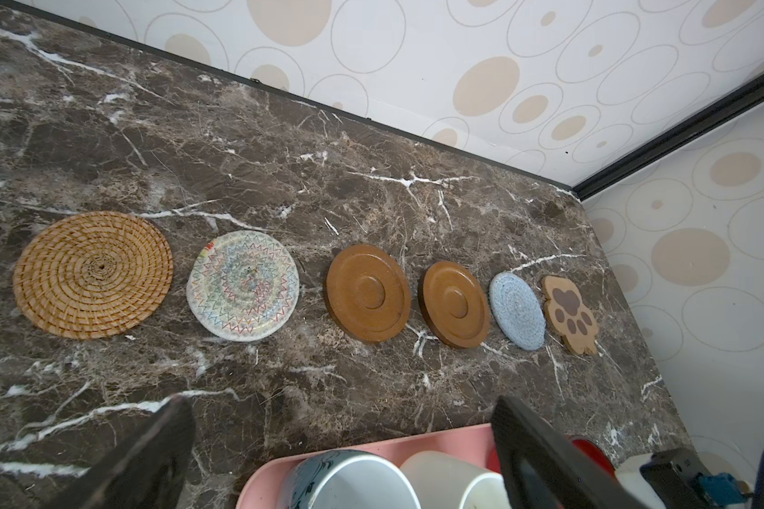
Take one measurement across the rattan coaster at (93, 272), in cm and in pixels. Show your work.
Physical size: about 10.4 cm
Edge pixels: (83, 213), (103, 336)
Apparent size = sqrt((103 - 83)^2 + (336 - 213)^2) = 125 px
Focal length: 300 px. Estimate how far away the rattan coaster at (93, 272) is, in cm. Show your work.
Distance from the camera = focal length * physical size / apparent size = 300 * 10.4 / 125 = 25.0 cm
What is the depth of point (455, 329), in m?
0.38
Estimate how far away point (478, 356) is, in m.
0.39
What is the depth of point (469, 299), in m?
0.41
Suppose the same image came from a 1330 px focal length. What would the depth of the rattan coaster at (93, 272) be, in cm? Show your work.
Distance from the camera = focal length * physical size / apparent size = 1330 * 10.4 / 125 = 110.7 cm
